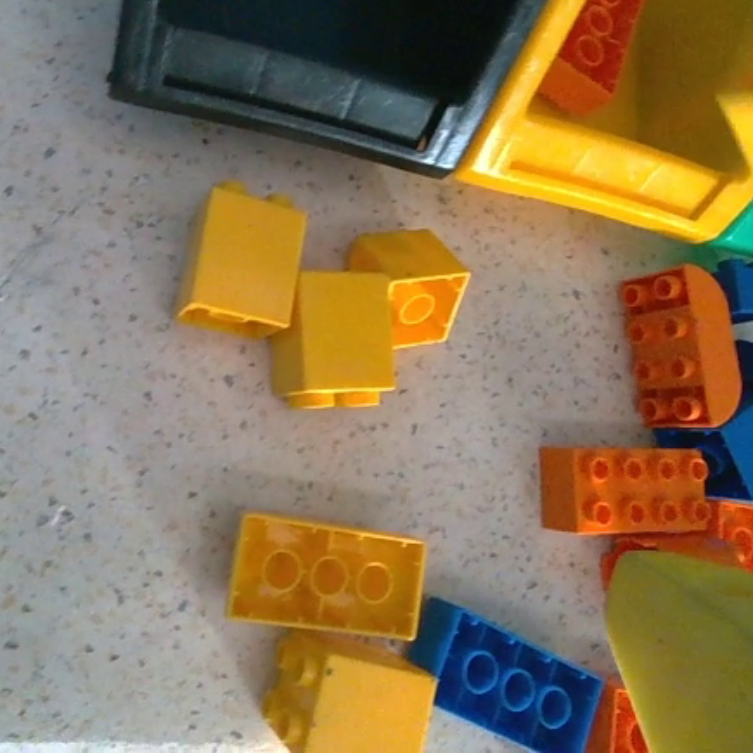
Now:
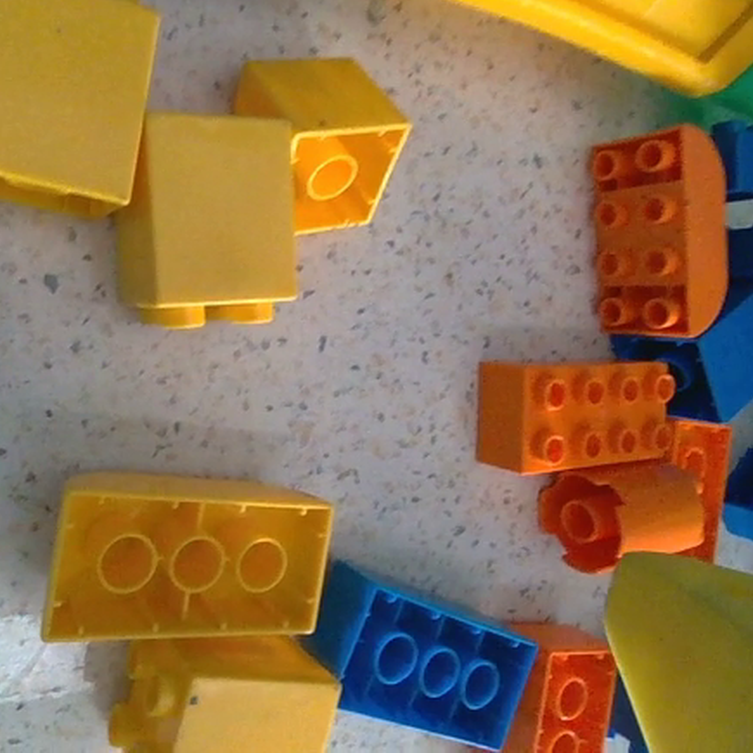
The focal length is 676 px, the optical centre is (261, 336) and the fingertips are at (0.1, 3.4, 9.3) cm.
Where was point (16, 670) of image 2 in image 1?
[198, 657]
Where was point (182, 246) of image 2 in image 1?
[320, 353]
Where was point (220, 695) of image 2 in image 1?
[347, 670]
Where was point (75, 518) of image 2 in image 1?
[249, 533]
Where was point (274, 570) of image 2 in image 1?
[384, 588]
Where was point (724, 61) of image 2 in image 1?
[710, 218]
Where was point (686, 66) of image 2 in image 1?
[680, 223]
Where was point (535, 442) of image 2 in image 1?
[586, 507]
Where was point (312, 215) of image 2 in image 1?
[404, 335]
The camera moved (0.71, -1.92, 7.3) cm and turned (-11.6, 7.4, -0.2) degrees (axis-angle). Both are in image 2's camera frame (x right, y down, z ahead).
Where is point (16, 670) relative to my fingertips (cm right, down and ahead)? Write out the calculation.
Same point in image 1: (198, 657)
Lens distortion: small
Without the rotation = (198, 657) rotated by (11.6, -7.4, 0.2) degrees = (115, 506)
Disparity in y = 506 - 670 = -164 px
Pixels from centre = 506 - 336 = 170 px
Depth = (focal length × move down - pixels from centre × move ahead) / disparity = (676 × (-1.92) - 170 × 7.3) / (-164) = (-1297.92 - 1241) / (-164) = -2538.92 / (-164) = 15.5 cm
Right of the camera ≈ -5.7 cm
Down from the camera ≈ 7.8 cm
Offset = (right, down, depth) - fingertips = (-5.7, 7.8, 15.5) - (0.1, 3.4, 9.3) = (-5.8, 4.4, 6.2) cm
Would closing now pinch that exact spot? no
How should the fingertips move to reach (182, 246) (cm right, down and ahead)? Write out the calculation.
Same point in image 1: (320, 353)
Lens distortion: small
Without the rotation = (320, 353) rotated by (11.6, -7.4, 0.2) degrees = (233, 215)
Disparity in x = 233 - 182 = 51 px
Pixels from centre = 233 - 261 = -28 px
Depth = (focal length × move right - pixels from centre × move ahead) / disparity = (676 × 0.71 - (-28) × 7.3) / 51 = (479.96 - (-204.4)) / 51 = 684.36 / 51 = 13.4 cm
Right of the camera = (x - centre x) × depth / focal length = (182 - 261) × 13.4 / 676 = -1.6 cm
Down from the camera = (y - centre y) × depth / focal length = (246 - 336) × 13.4 / 676 = -1.8 cm
Offset = (right, down, depth) - fingertips = (-1.6, -1.8, 13.4) - (0.1, 3.4, 9.3) = (-1.7, -5.2, 4.1) cm
Would closing now pinch that exact spot? no
